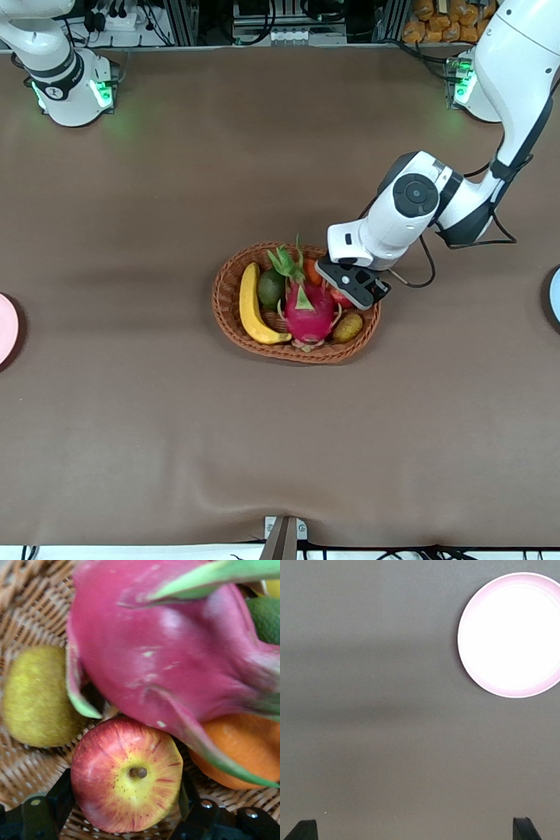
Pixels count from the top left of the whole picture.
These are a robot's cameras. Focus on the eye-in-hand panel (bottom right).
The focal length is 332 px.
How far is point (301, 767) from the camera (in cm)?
61.7
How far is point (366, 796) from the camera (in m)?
0.631
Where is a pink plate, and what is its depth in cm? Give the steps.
Pixel: (519, 635)
Edges: (519, 573), (519, 697)
Size in the image = 697 - 573 = 124 px
Real size ≈ 19.6 cm
Depth = focal length · real size / size in the image = 332 · 19.6 / 124 = 52.5 cm
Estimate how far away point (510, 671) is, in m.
0.547
